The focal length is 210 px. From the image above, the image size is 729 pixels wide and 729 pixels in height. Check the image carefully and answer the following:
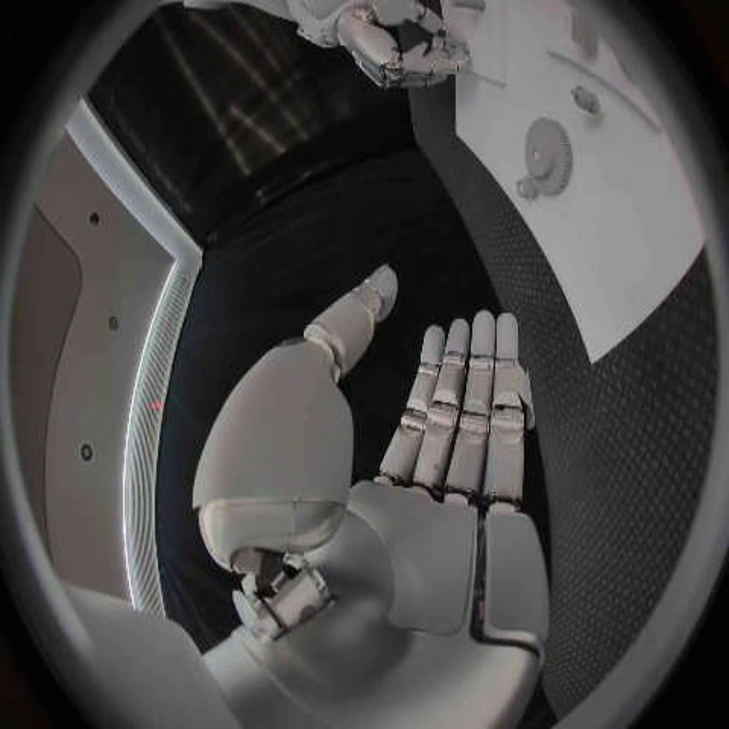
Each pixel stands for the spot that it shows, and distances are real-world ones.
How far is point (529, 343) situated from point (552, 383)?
0.063 meters

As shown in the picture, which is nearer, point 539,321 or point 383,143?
point 539,321

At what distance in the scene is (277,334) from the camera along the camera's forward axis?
87.9 cm

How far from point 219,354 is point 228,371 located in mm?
141

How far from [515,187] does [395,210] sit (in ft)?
2.911

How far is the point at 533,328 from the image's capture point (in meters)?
0.229

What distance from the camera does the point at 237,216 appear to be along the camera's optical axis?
1349mm

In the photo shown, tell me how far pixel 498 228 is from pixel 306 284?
0.843 metres

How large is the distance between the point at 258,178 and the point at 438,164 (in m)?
1.431

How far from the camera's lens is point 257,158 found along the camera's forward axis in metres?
1.076

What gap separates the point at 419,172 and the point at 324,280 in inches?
31.50

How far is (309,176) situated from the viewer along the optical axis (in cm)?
125.8

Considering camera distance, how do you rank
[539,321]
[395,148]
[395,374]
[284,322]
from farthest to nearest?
1. [395,148]
2. [284,322]
3. [395,374]
4. [539,321]

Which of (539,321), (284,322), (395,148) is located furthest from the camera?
(395,148)

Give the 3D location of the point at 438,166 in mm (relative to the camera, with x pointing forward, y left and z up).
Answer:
(437, -189, 424)

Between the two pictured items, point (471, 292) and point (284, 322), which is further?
point (284, 322)

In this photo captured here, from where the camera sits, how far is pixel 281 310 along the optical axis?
36.16 inches

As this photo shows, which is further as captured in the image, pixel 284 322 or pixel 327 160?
pixel 327 160

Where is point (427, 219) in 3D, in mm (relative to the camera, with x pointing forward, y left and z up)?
(875, -288, 557)

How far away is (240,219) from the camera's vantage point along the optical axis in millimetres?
1374

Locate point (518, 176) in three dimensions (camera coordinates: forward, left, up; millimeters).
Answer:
(168, -181, 180)

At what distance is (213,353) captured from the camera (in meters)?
0.982

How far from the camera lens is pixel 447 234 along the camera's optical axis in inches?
32.32
